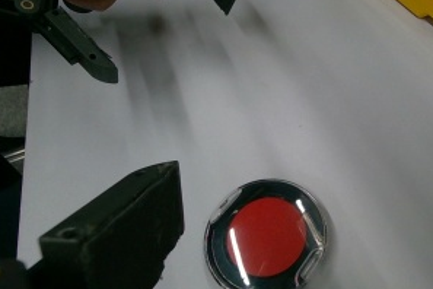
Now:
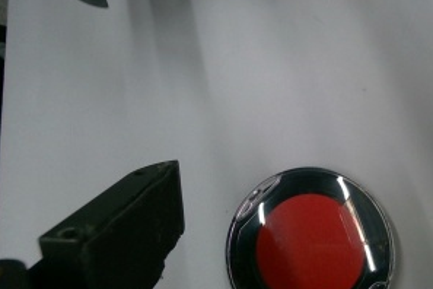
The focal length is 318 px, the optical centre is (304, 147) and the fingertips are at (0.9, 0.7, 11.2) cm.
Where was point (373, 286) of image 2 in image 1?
[312, 253]
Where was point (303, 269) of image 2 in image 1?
[262, 251]
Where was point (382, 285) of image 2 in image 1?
[319, 252]
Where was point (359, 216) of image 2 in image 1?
[302, 209]
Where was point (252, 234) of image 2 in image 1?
[223, 232]
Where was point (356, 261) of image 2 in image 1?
[300, 241]
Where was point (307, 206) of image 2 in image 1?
[263, 207]
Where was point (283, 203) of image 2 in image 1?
[245, 207]
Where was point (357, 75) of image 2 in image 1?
[295, 116]
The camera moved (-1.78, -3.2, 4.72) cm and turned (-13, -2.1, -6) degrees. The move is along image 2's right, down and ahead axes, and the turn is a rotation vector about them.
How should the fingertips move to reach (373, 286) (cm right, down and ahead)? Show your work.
In image 1: (312, 253)
Lens distortion: small
With the camera's turn undone = (312, 253) rotated by (13, 2.1, 6) degrees = (316, 178)
Parallax in y = 178 - 286 = -108 px
Pixels from centre = 178 - 147 = 31 px
Depth = (focal length * move down - pixels from centre * move ahead) / parallax = (318 * (-3.2) - 31 * 4.72) / (-108) = (-1017.6 - 146.32) / (-108) = -1163.92 / (-108) = 10.8 cm
Right of the camera = (x - centre x) * depth / focal length = (373 - 304) * 10.8 / 318 = 2.3 cm
Down from the camera = (y - centre y) * depth / focal length = (286 - 147) * 10.8 / 318 = 4.7 cm
Offset = (right, down, depth) - fingertips = (2.3, 4.7, 10.8) - (0.9, 0.7, 11.2) = (1.4, 4.0, -0.4) cm
Is that point where the fingertips would close? no
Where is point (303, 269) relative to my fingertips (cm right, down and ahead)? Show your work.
In image 1: (262, 251)
Lens distortion: small
With the camera's turn undone = (262, 251) rotated by (13, 2.1, 6) degrees = (269, 171)
Parallax in y = 171 - 269 = -98 px
Pixels from centre = 171 - 147 = 24 px
Depth = (focal length * move down - pixels from centre * move ahead) / parallax = (318 * (-3.2) - 24 * 4.72) / (-98) = (-1017.6 - 113.28) / (-98) = -1130.88 / (-98) = 11.5 cm
Right of the camera = (x - centre x) * depth / focal length = (303 - 304) * 11.5 / 318 = 0.0 cm
Down from the camera = (y - centre y) * depth / focal length = (269 - 147) * 11.5 / 318 = 4.4 cm
Offset = (right, down, depth) - fingertips = (0.0, 4.4, 11.5) - (0.9, 0.7, 11.2) = (-0.9, 3.7, 0.3) cm
Is that point where the fingertips would close? no
